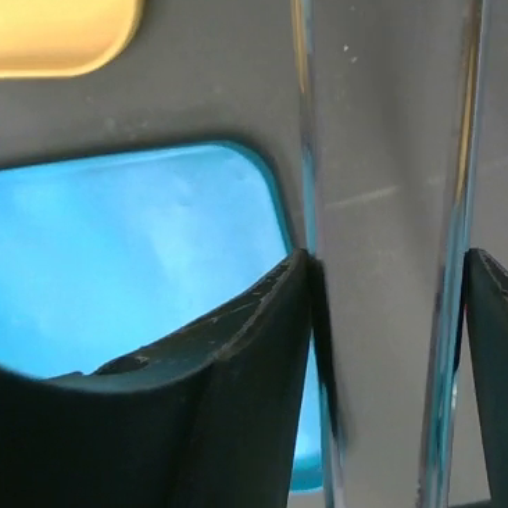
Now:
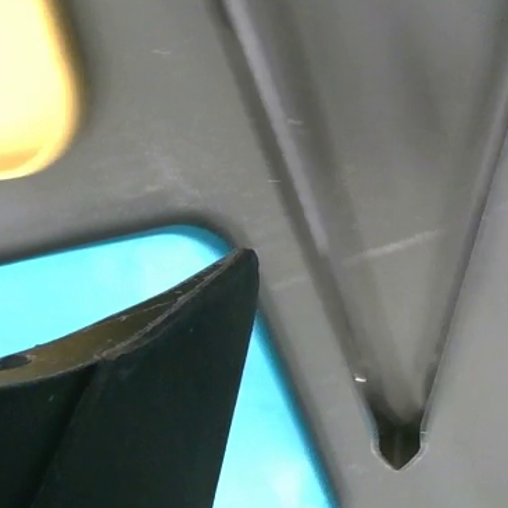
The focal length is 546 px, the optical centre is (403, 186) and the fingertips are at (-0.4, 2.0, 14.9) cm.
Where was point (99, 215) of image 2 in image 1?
[146, 123]
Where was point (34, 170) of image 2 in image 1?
[92, 68]
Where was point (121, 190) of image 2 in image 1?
[171, 100]
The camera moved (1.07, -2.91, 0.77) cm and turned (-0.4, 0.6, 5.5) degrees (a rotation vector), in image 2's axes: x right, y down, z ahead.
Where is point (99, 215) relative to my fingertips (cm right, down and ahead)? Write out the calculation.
Same point in image 1: (146, 123)
Lens distortion: small
Corrected for the turn = (146, 123) rotated by (0.4, -0.6, -5.5) degrees = (134, 144)
Shift in y = 144 − 215 = -71 px
Pixels from centre = 144 − 186 = -42 px
Depth = (focal length × move down − pixels from centre × move ahead) / shift = (546 × (-2.91) − (-42) × 0.77) / (-71) = (-1588.86 − (-32.34)) / (-71) = -1556.52 / (-71) = 21.9 cm
Right of the camera ≈ -12.3 cm
Down from the camera ≈ 1.2 cm
Offset = (right, down, depth) − fingertips = (-12.3, 1.2, 21.9) − (-0.4, 2.0, 14.9) = (-11.9, -0.8, 7.0) cm
Between the fingers? no
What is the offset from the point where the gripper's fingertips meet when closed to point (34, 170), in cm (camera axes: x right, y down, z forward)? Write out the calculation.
Same point in image 1: (92, 68)
Lens distortion: small
Corrected for the turn = (92, 68) rotated by (0.4, -0.6, -5.5) degrees = (74, 94)
Shift in y = 94 − 170 = -76 px
Pixels from centre = 94 − 186 = -92 px
Depth = (focal length × move down − pixels from centre × move ahead) / shift = (546 × (-2.91) − (-92) × 0.77) / (-76) = (-1588.86 − (-70.84)) / (-76) = -1518.02 / (-76) = 20.0 cm
Right of the camera ≈ -13.7 cm
Down from the camera ≈ -0.6 cm
Offset = (right, down, depth) − fingertips = (-13.7, -0.6, 20.0) − (-0.4, 2.0, 14.9) = (-13.3, -2.6, 5.1) cm
Between the fingers? no
